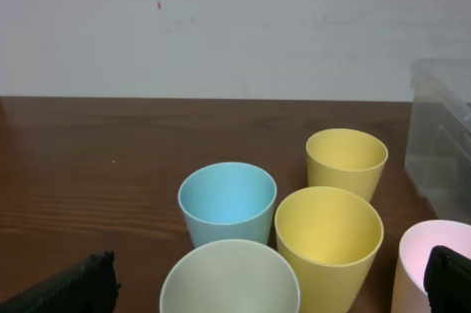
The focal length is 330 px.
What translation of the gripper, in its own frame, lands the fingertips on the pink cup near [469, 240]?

Right by 0.142 m, down by 0.081 m, forward by 0.102 m

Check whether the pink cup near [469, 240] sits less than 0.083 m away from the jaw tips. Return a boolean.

False

